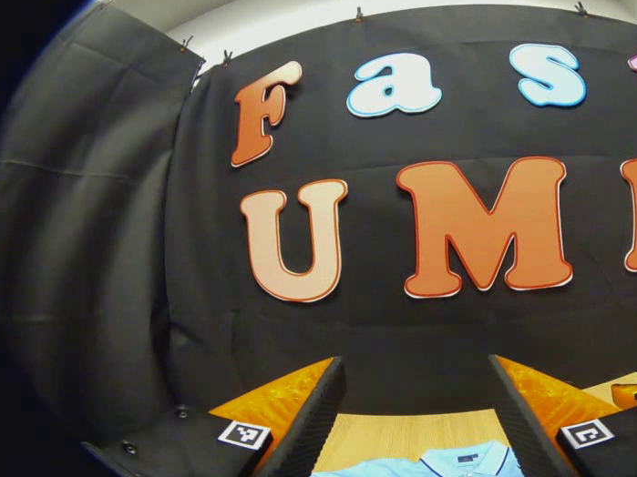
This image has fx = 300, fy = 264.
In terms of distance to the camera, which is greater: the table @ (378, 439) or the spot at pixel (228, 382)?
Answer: The spot at pixel (228, 382).
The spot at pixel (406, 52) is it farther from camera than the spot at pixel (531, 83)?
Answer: Yes.
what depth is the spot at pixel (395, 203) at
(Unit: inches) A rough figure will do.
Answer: 25 inches.
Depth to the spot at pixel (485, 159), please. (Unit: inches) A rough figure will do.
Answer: 22 inches.
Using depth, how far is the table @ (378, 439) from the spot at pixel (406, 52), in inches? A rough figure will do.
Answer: 47 inches.
